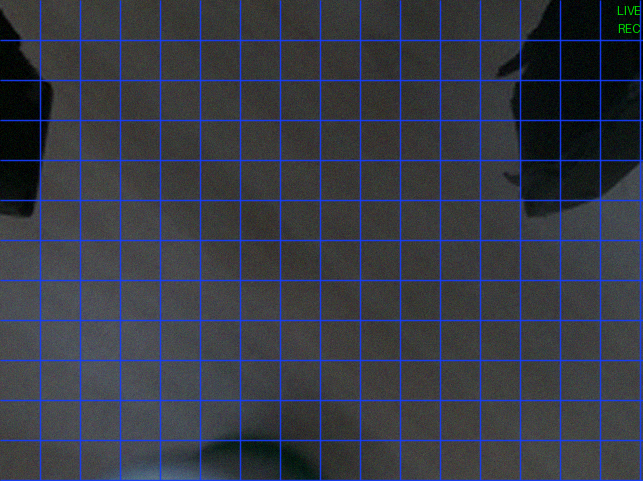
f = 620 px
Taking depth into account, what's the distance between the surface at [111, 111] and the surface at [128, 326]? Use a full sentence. The estimated distance from the surface at [128, 326] to the surface at [111, 111] is 2.1 in.
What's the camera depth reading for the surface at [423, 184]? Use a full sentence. The estimated depth of the surface at [423, 184] from the camera is 5.5 in.
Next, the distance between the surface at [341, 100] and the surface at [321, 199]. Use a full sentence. The 3D distance between the surface at [341, 100] and the surface at [321, 199] comes to 1.0 in.
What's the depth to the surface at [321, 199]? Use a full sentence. Along the camera's viewing axis, the surface at [321, 199] is 5.6 in out.
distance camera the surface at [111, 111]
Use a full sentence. The z-distance from the camera to the surface at [111, 111] is 6.0 in.
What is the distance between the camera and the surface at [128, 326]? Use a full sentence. The distance between the lens and the surface at [128, 326] is 5.5 in.
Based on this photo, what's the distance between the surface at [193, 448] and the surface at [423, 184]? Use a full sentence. A string stretched from the surface at [193, 448] to the surface at [423, 184] would measure 3.0 in.
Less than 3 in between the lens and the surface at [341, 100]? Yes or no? No.
